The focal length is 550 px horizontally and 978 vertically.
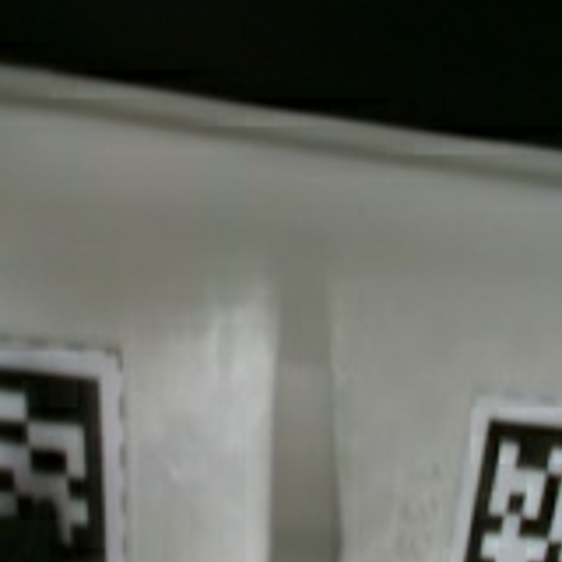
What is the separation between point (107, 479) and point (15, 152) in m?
0.03

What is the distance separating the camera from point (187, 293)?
0.07m

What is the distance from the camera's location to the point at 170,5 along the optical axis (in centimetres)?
7.4

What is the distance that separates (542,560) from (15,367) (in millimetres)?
79

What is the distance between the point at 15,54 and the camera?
0.249 feet

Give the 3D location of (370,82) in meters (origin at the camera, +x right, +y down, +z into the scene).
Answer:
(0.013, -0.016, 0.077)

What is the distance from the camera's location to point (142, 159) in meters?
0.07

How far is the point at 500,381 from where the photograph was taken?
7.7 cm

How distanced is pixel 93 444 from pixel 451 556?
54 millimetres

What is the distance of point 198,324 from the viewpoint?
0.246 ft

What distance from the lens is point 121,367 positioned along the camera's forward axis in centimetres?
7.7

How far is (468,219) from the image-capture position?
0.07 m

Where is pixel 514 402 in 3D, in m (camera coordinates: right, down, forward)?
(0.033, 0.010, 0.078)

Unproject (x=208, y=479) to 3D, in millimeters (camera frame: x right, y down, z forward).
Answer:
(-10, 16, 82)

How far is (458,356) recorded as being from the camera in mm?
76

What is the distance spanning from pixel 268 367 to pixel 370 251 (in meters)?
0.02

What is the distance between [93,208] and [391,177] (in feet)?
0.12

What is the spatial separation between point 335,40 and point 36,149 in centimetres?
3.9
